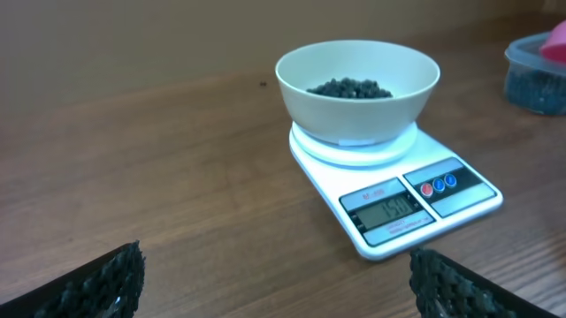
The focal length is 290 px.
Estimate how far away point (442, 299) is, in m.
0.08
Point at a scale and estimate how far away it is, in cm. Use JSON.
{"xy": [401, 190], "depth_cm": 27.1}
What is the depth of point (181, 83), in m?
0.56
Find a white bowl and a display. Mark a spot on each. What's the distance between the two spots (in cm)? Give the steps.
White bowl: pixel (347, 122), depth ≈ 26.2 cm
Display: pixel (392, 208), depth ≈ 25.8 cm
Difference in the image plane ≈ 8.7 cm
Depth difference = 26.2 - 25.8 = 0.4 cm
Total distance = sqrt(difference in the image plane^2 + depth difference^2) = sqrt(8.7^2 + 0.4^2) = 8.7 cm
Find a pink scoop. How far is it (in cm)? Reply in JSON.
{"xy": [553, 49], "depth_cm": 32.7}
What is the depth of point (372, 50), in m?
0.36
